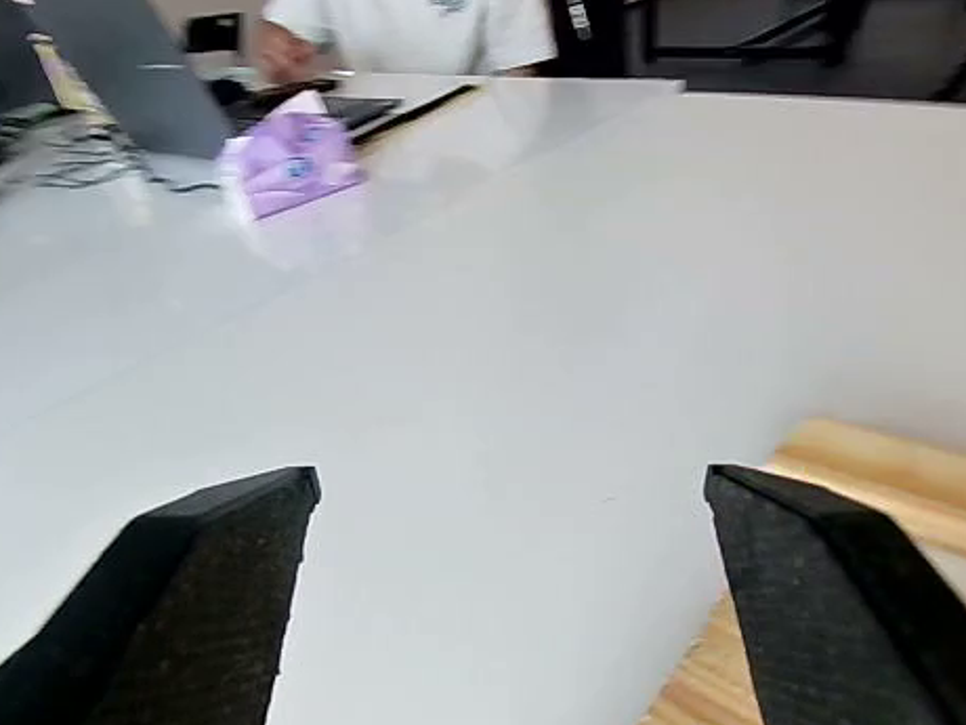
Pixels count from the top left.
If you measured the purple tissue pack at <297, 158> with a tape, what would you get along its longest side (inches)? 5.1
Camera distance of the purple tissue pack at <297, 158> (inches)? 24.0
